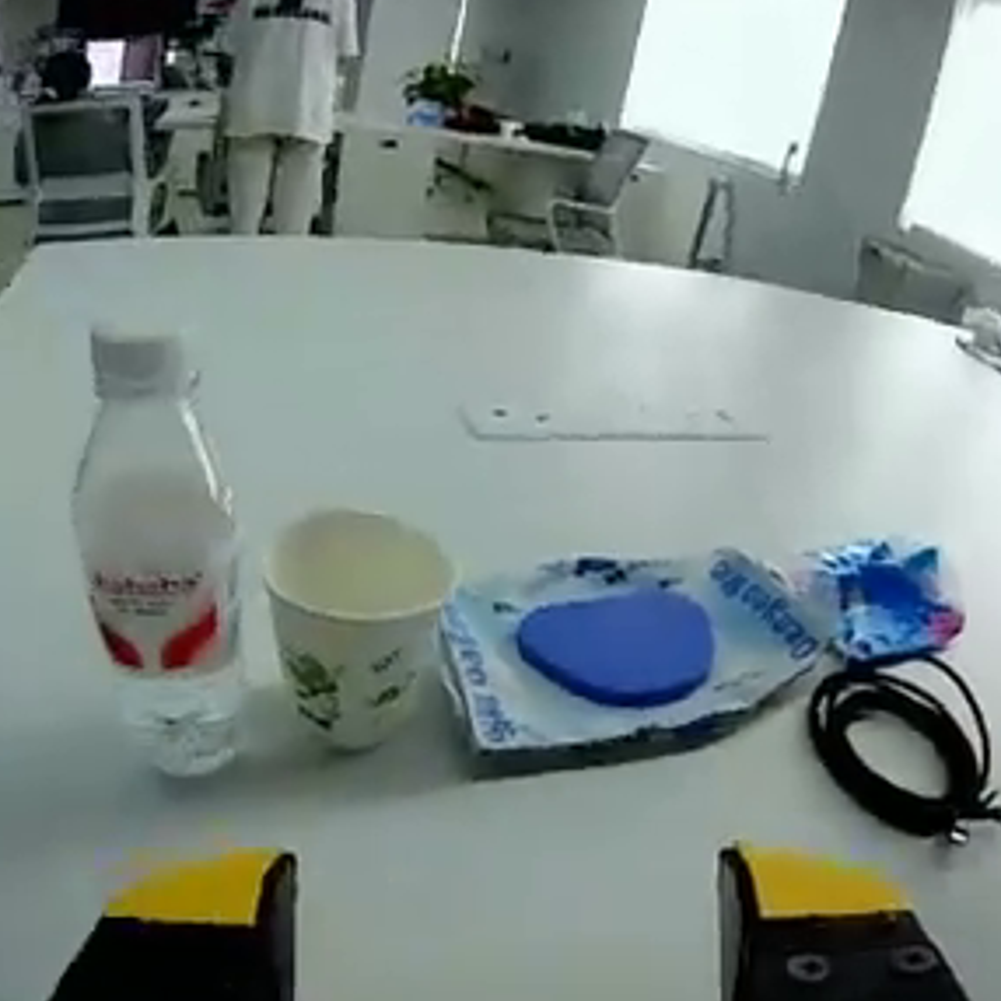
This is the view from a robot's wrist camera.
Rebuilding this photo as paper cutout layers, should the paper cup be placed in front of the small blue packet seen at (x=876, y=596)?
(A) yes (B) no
(A) yes
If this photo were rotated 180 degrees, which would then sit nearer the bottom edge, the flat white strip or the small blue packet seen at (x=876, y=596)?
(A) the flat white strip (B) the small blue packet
(A) the flat white strip
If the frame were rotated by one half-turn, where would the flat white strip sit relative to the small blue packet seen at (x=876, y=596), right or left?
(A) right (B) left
(A) right
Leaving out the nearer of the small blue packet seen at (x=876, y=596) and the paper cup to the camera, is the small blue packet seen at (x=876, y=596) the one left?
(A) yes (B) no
(A) yes
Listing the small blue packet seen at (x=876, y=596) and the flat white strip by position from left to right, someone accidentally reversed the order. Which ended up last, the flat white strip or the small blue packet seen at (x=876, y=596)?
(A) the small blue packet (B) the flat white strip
(B) the flat white strip
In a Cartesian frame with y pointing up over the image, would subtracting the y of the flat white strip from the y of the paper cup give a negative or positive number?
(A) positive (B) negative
(B) negative
